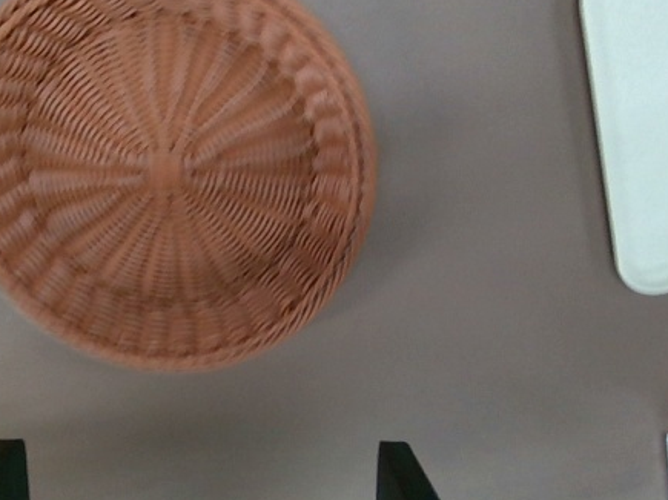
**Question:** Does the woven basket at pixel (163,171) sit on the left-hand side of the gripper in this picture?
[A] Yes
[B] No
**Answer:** [A]

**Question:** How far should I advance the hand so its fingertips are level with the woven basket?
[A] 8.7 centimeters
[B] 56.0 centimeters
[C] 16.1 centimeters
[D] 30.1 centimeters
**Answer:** [D]

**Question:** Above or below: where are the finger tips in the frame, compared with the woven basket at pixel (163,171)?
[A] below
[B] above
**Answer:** [A]

